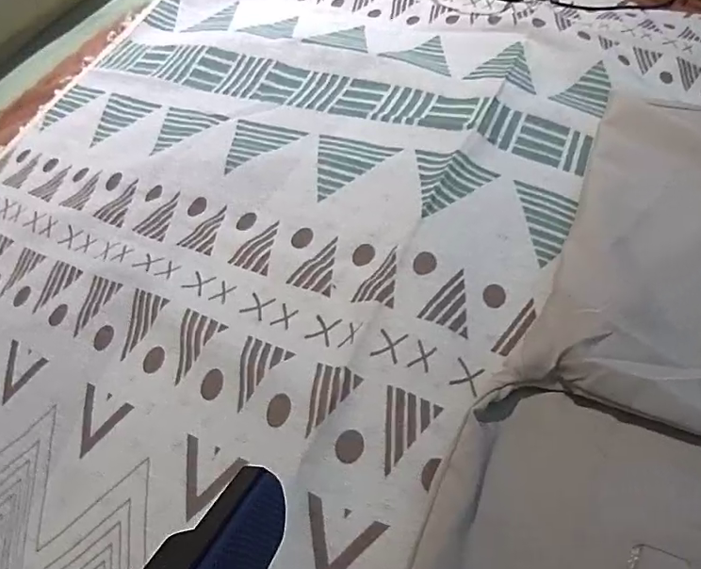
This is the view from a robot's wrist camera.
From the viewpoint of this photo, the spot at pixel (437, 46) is 0.514m away.
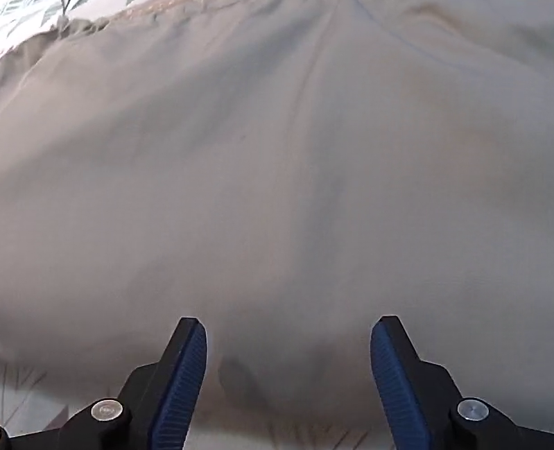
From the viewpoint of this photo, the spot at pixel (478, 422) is 0.071m away.
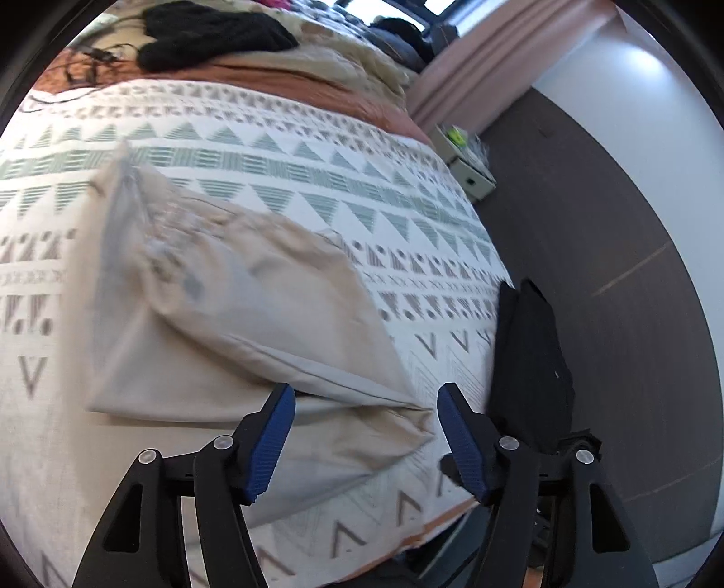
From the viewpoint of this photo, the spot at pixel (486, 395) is 0.409m away.
